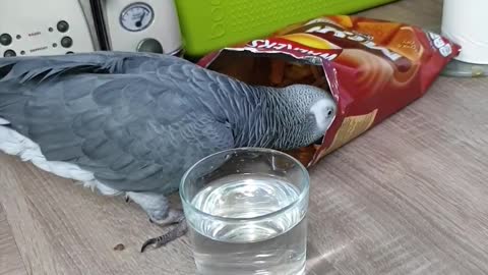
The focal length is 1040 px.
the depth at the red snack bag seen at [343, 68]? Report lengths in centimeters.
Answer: 98.5cm
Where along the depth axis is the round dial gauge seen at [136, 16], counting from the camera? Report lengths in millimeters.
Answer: 1084mm
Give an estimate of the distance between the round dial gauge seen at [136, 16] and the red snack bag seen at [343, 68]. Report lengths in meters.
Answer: 0.236m
